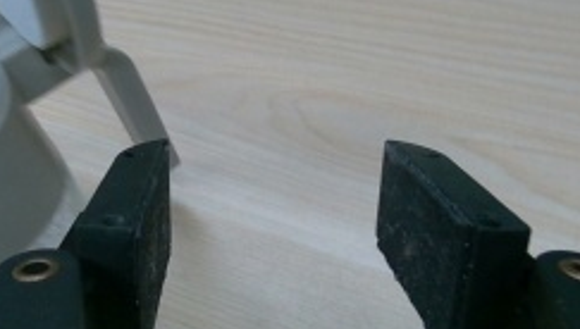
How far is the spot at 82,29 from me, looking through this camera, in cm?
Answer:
11.3
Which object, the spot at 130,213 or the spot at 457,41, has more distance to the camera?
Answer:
spot at 457,41
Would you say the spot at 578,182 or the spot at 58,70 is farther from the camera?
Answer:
spot at 578,182
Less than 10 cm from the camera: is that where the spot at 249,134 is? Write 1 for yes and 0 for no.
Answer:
0
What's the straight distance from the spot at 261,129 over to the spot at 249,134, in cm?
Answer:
0.6
